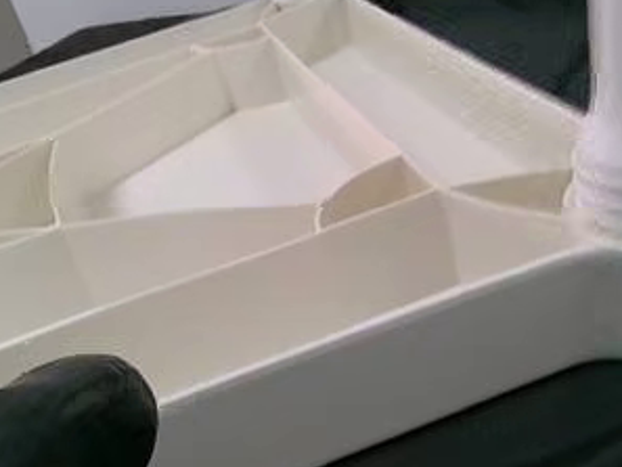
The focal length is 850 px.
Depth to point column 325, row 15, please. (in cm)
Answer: 44.3cm or so.
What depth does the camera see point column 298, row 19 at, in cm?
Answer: Maybe 43.6cm.
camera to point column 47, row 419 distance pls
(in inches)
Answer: Point column 47, row 419 sits about 3.1in away.
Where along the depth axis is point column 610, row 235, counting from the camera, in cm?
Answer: Depth: 19.9cm.
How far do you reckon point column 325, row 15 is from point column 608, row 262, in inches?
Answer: It comes to 11.0in.
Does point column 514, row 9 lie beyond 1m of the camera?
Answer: No.
